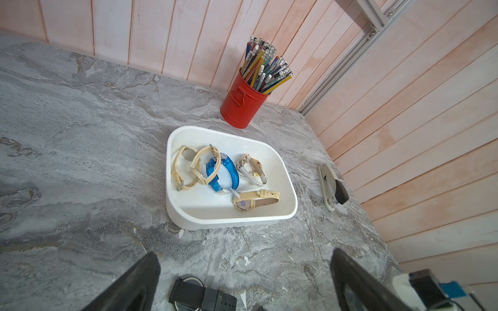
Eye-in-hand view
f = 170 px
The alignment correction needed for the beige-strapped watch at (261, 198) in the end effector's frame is 31 mm right and 112 mm down.
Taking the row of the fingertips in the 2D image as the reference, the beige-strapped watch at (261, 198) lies above it.
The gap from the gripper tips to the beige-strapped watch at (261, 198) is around 220 mm.
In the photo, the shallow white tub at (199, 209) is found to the left of the gripper.
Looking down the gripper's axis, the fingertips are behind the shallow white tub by 164 mm.
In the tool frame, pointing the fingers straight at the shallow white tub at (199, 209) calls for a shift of 75 mm left and 114 mm down.
